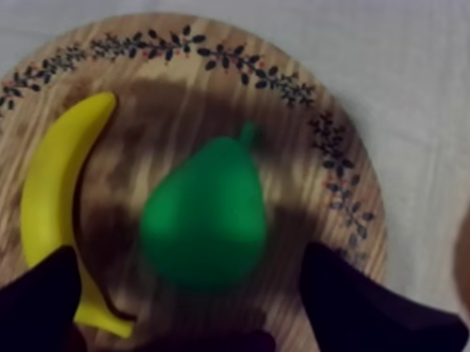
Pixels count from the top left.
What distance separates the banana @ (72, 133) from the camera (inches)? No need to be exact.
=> 8 inches
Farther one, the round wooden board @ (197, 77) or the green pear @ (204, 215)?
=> The round wooden board
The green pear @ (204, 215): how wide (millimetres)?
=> 60 millimetres
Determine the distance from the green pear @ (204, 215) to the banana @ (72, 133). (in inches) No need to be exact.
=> 4 inches
